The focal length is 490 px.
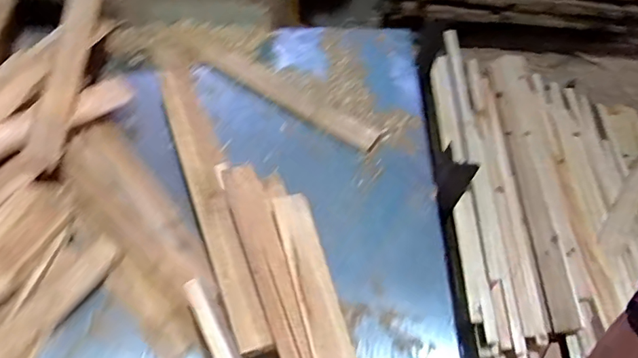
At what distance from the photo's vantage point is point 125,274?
2.152ft

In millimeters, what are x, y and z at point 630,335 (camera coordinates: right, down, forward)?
(254, 128, 403)

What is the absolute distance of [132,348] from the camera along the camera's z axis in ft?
2.042

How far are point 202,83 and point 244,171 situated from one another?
24.2 cm

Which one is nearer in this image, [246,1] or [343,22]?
[246,1]

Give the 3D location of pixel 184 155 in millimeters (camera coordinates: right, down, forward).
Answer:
(-190, -33, 699)

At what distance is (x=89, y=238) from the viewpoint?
26.34 inches

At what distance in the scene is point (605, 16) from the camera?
1.753 m

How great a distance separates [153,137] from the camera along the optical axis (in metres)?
0.785

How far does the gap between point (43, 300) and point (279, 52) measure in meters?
0.560

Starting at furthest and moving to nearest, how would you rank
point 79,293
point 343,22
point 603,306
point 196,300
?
point 343,22 > point 603,306 > point 79,293 > point 196,300

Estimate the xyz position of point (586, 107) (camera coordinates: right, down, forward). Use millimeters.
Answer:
(560, -150, 1036)

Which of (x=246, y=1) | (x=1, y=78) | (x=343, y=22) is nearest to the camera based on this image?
(x=1, y=78)

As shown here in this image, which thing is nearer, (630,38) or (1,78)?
(1,78)

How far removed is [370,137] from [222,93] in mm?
250

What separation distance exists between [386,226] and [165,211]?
318mm

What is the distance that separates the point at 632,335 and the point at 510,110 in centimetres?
61.1

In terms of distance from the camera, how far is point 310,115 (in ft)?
2.670

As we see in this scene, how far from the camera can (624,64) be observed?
6.313 feet

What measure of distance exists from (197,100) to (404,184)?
351 millimetres

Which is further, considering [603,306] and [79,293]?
[603,306]

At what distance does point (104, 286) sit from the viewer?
25.56 inches

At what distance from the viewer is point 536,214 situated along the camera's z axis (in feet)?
2.701
